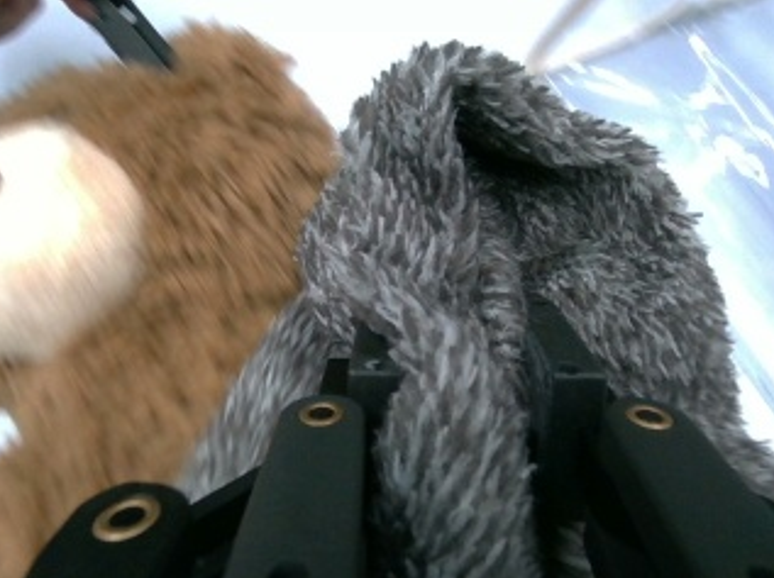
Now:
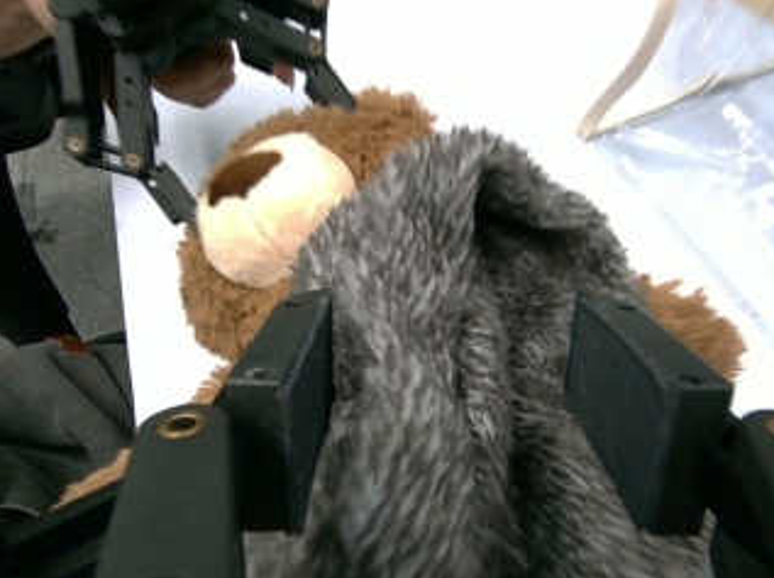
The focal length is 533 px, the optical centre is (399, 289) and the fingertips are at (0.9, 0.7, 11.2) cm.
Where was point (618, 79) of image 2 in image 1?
[568, 5]
